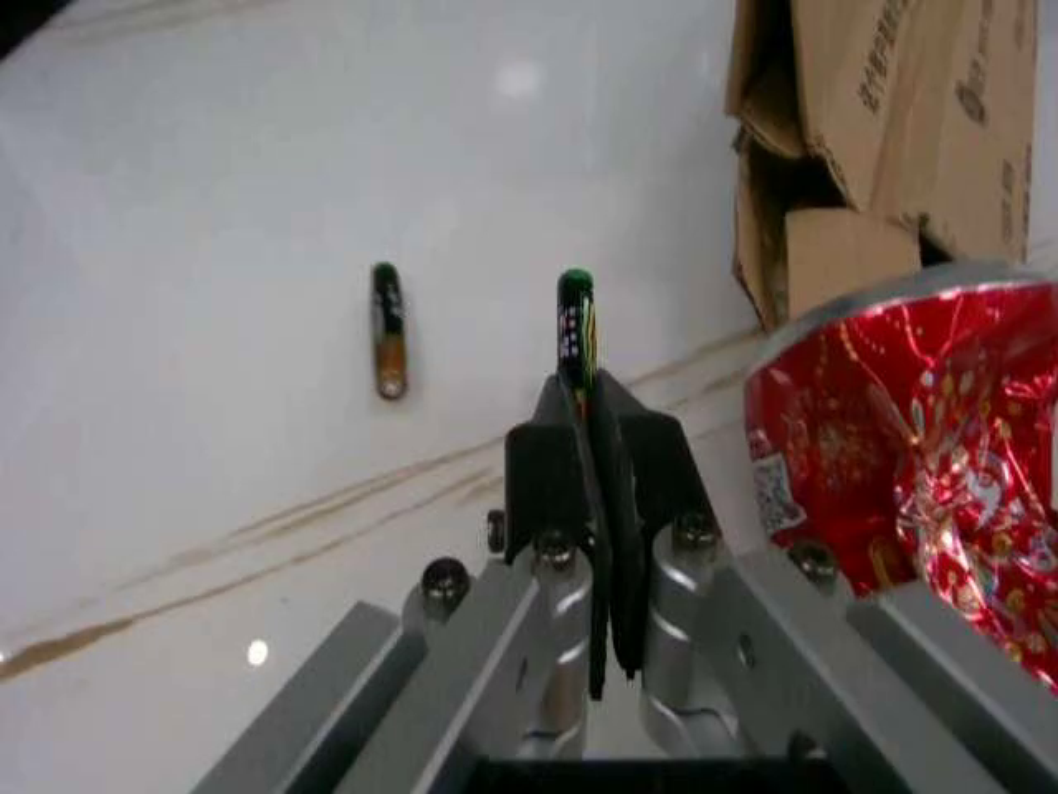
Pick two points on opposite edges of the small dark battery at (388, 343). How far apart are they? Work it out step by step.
Actual size ≈ 4.1 cm
Edge pixels: (386, 263), (391, 399)
Apparent size = √((391 - 386)² + (399 - 263)²) = 136 px
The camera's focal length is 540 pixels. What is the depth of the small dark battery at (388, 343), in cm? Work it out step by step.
Depth = focal length · actual size / apparent size = 540 · 4.1 / 136 = 16.3 cm
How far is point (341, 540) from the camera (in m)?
0.14
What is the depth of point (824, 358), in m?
0.10
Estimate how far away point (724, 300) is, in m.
0.16
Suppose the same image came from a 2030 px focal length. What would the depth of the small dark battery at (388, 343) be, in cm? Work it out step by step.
Depth = focal length · actual size / apparent size = 2030 · 4.1 / 136 = 61.2 cm
